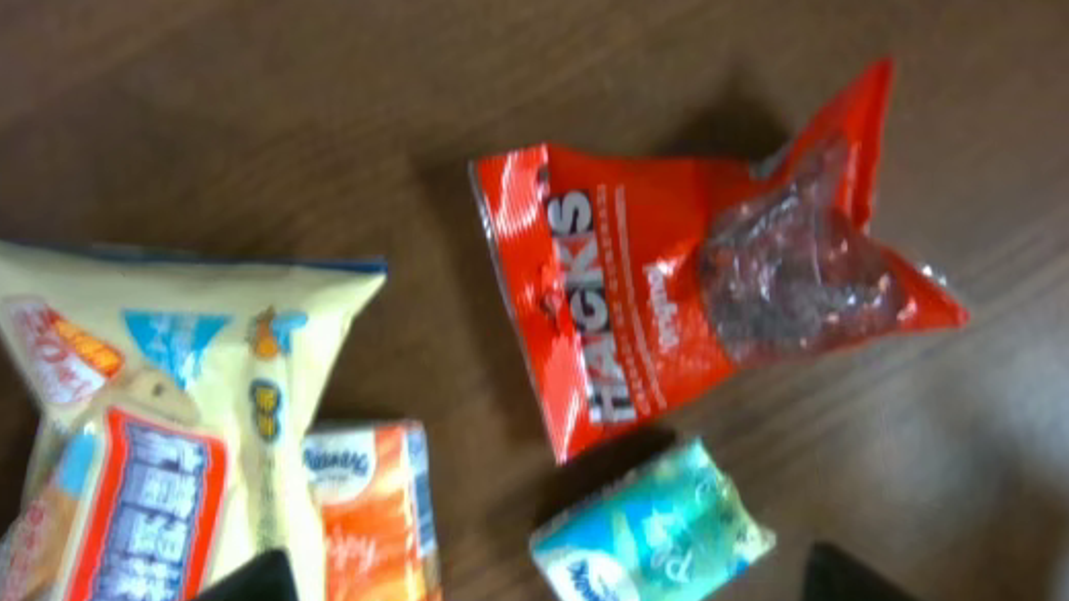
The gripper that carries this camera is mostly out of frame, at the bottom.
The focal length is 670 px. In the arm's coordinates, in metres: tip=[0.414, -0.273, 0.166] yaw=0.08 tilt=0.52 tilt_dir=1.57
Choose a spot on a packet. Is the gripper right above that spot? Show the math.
Packet: at (696, 269)
Going straight down, the gripper lands at: (528, 457)
Offset right in the image ~ 0.055 m
Offset up in the image ~ 0.068 m
Image right, in the arm's axes = (cos(yaw), sin(yaw)) = (cos(0.08), sin(0.08)) = (0.997, 0.080)
Image up, in the arm's axes = (-sin(yaw), cos(yaw)) = (-0.080, 0.997)
Move = offset right * image right + offset up * image up = 0.055 * (0.997, 0.080) + 0.068 * (-0.080, 0.997) = (0.049, 0.072) m
Goal = tip + move = (0.414, -0.273) + (0.049, 0.072) = (0.463, -0.201) m
Distance to move = sqrt(0.049**2 + 0.072**2) = 0.087 m
Lined up (within 0.02 m)? 0.087 >= 0.02, so no
